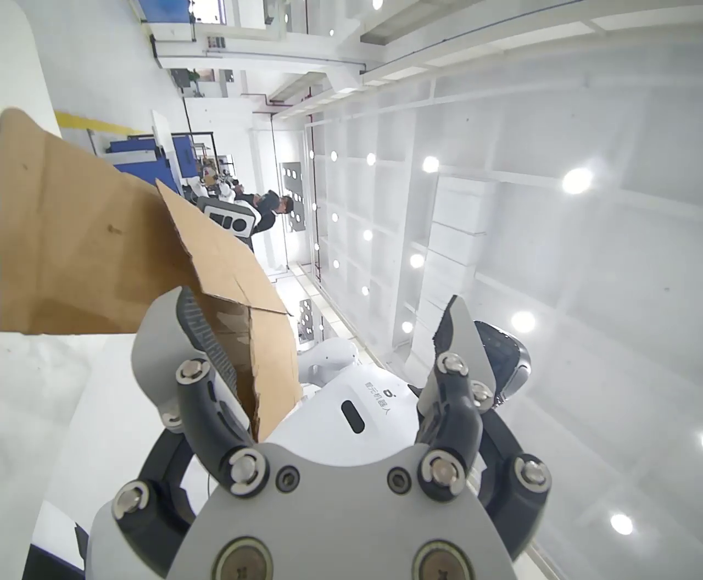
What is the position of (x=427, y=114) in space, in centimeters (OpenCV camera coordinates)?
(172.2, -371.8, 520.9)

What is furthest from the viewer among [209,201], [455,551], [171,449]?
[209,201]

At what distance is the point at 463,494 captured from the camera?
0.190ft

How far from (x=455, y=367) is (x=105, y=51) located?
14.916 feet

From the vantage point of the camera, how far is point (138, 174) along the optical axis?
0.97 m

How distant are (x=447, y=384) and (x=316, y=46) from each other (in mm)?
7165

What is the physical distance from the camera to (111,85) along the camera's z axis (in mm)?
2663

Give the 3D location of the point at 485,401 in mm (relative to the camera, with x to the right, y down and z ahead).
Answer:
(48, 35, 86)

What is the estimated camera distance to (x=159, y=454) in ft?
0.25

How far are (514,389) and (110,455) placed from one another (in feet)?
2.62

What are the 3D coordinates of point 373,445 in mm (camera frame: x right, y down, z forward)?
(51, 244, 428)

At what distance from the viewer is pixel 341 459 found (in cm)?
42.1

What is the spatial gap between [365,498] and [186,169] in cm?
360.8

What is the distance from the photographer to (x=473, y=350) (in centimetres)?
9.8

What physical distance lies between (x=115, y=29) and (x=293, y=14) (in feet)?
14.16

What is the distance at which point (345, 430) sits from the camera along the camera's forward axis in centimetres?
45.6

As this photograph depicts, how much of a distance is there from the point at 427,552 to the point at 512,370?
0.59 metres

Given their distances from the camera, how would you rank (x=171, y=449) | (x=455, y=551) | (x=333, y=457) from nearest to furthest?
1. (x=455, y=551)
2. (x=171, y=449)
3. (x=333, y=457)

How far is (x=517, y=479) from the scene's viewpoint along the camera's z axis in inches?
2.76

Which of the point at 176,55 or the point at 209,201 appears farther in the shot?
the point at 176,55

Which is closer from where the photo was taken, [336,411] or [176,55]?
[336,411]

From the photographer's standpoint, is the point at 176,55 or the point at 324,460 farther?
the point at 176,55

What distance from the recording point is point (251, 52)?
4835 millimetres
